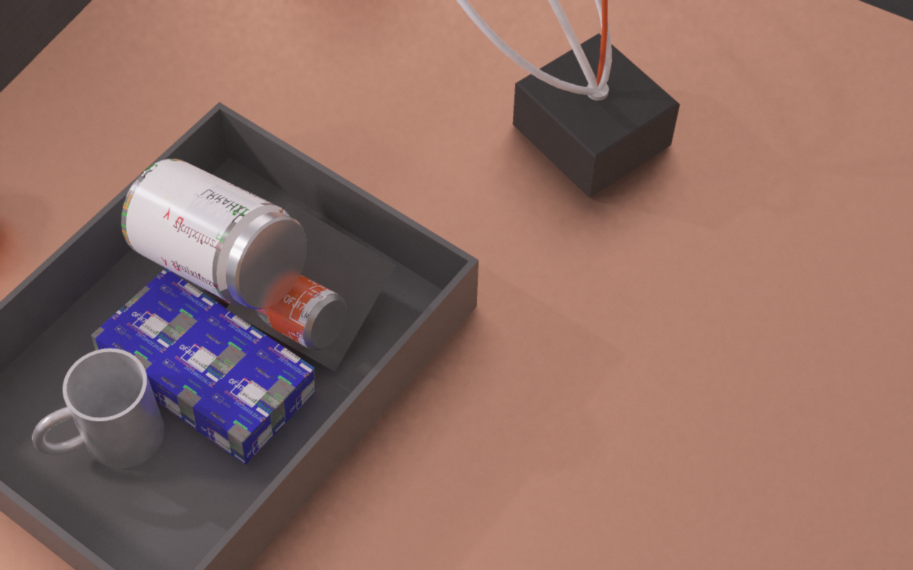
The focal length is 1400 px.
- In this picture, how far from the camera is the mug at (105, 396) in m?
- Approximately 1.20 meters
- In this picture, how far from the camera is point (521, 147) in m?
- Approximately 1.38 meters
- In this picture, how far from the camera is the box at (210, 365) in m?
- Approximately 1.19 meters
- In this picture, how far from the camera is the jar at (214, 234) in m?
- Approximately 1.14 meters
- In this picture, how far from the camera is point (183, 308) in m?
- Approximately 1.23 meters
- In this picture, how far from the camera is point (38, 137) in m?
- Approximately 1.39 meters
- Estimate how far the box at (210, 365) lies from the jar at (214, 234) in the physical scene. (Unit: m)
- Approximately 0.12 meters
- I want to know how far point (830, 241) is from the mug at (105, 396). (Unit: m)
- Approximately 0.68 meters
